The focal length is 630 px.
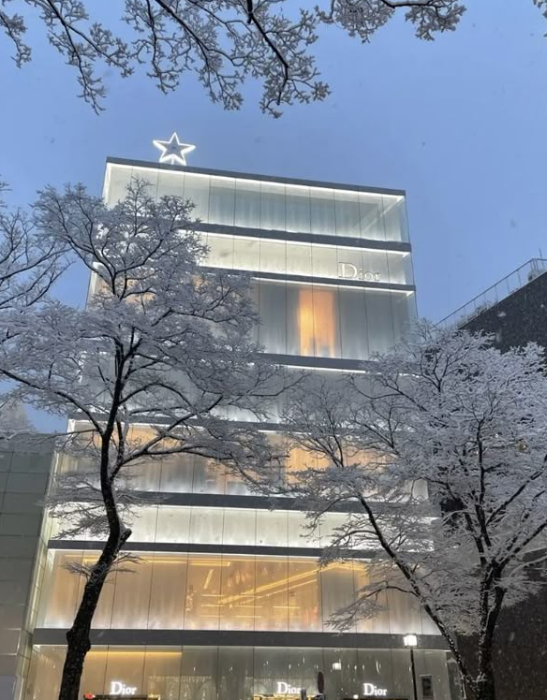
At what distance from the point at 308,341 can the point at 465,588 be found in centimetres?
1559

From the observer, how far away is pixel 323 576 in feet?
89.4

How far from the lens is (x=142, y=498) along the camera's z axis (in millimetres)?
24725

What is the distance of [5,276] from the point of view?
16.5 m

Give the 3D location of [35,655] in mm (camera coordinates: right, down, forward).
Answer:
(-9863, 12644, 25265)

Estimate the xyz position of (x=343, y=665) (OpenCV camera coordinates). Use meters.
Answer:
(2.95, 13.36, 25.77)

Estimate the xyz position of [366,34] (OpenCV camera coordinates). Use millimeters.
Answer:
(966, -3268, 6653)

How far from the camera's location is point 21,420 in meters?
23.0

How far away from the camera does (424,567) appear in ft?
65.1

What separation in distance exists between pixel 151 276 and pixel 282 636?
17549 millimetres

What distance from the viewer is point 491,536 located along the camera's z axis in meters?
18.0

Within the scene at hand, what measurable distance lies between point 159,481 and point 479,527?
604 inches

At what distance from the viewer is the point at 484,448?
16.7m

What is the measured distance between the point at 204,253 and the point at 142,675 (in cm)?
1767

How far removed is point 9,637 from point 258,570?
33.6 feet

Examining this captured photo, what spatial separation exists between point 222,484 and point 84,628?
46.7 ft

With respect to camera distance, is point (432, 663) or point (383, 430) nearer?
point (383, 430)

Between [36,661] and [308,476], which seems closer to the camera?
[308,476]

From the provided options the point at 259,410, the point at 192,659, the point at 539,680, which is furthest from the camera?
the point at 539,680

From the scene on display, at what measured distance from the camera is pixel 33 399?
661 inches

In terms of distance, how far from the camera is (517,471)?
1641cm

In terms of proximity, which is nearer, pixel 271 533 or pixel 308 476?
pixel 308 476

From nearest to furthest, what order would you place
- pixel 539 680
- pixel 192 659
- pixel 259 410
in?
pixel 259 410 → pixel 192 659 → pixel 539 680
